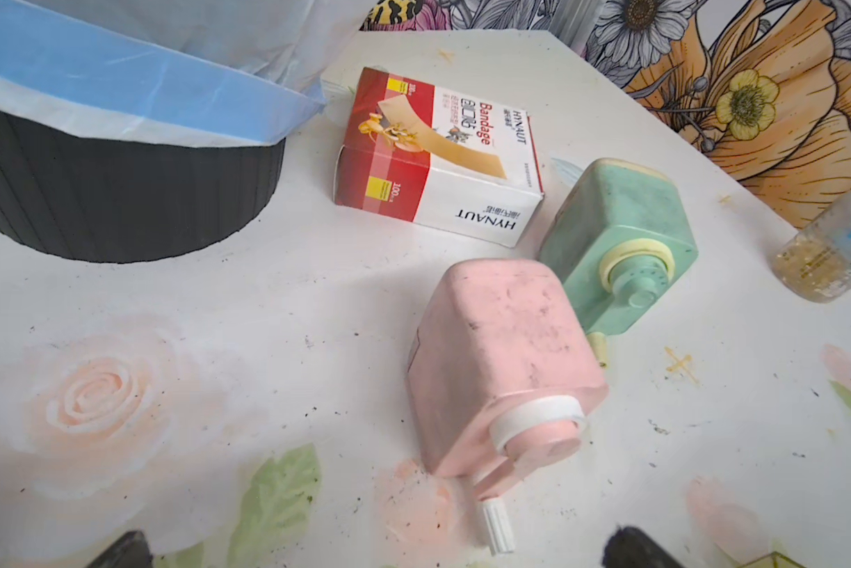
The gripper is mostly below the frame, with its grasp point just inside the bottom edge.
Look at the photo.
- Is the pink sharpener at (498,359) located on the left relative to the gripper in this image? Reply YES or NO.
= NO
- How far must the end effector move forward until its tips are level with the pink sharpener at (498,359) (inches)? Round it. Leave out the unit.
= 3
